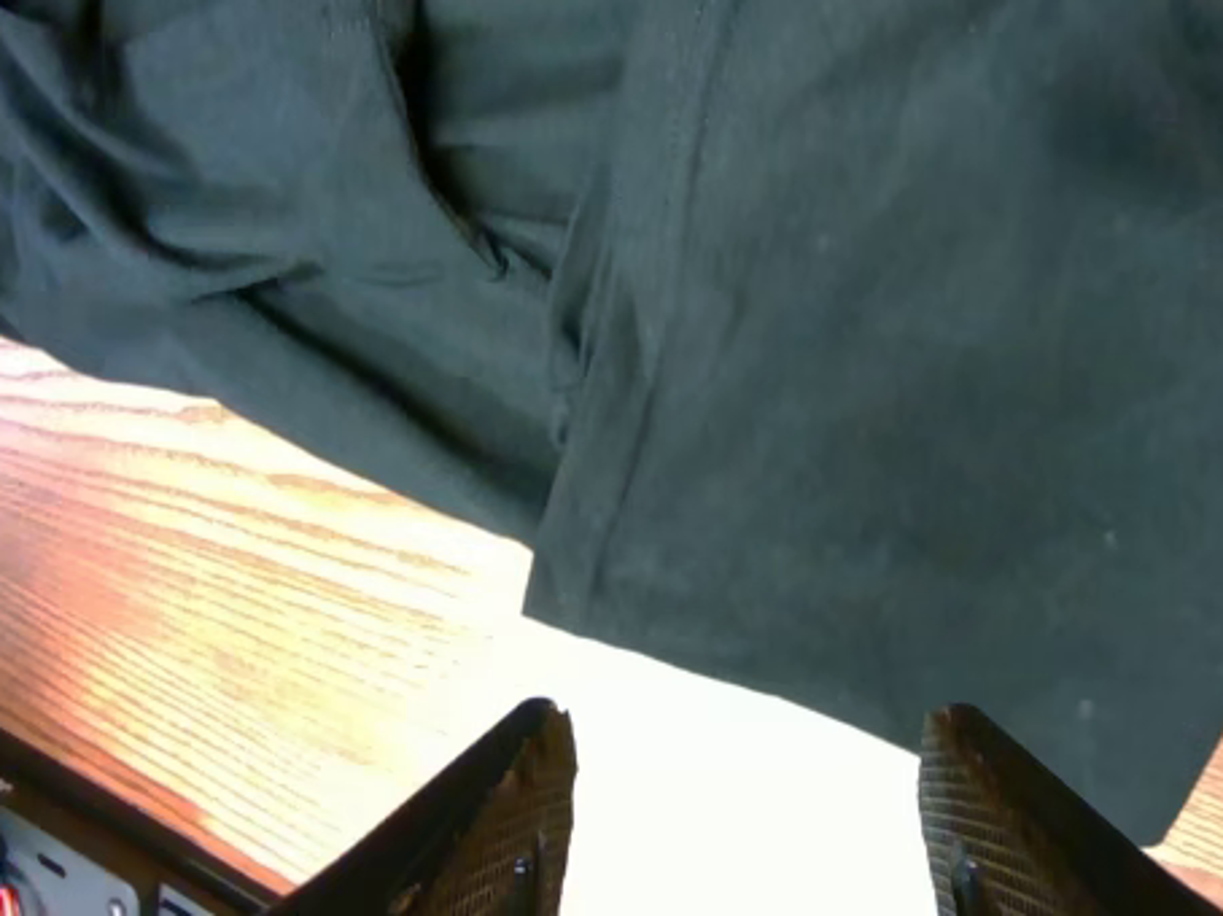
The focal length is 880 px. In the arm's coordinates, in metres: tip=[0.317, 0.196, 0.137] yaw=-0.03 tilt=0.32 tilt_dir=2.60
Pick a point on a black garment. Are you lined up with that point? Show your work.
Black garment: pixel (963, 338)
Spot straight below the gripper: (902, 417)
Error right in the picture ~ 0.013 m
Error up in the picture ~ 0.021 m
Picture right, in the arm's axes = (cos(yaw), sin(yaw)) = (cos(-0.03), sin(-0.03)) = (1.000, -0.030)
Picture up, in the arm's axes = (-sin(yaw), cos(yaw)) = (0.030, 1.000)
Move = error right * picture right + error up * picture up = 0.013 * (1.000, -0.030) + 0.021 * (0.030, 1.000) = (0.014, 0.021) m
Target = tip + move = (0.317, 0.196) + (0.014, 0.021) = (0.331, 0.217) m
Distance to move = sqrt(0.014**2 + 0.021**2) = 0.025 m
Lined up (within 0.02 m)? 0.025 >= 0.02, so no
